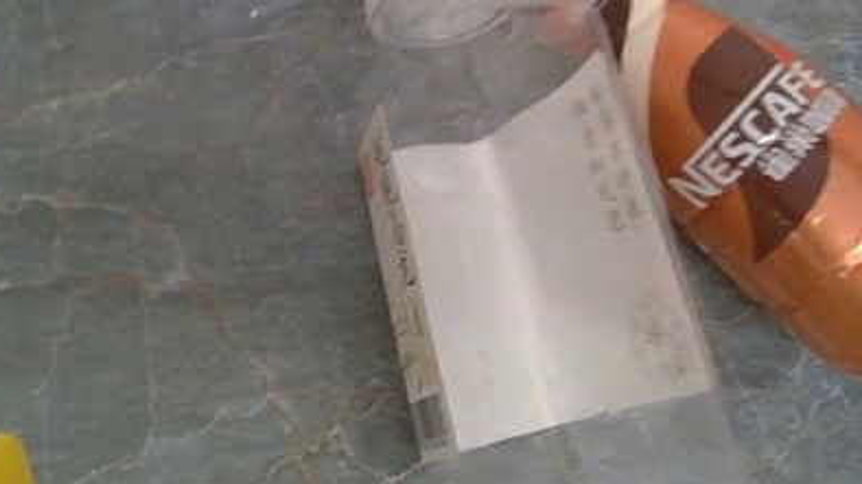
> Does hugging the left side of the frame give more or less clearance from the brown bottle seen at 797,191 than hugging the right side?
More.
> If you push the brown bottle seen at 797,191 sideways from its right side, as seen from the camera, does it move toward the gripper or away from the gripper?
Toward the gripper.
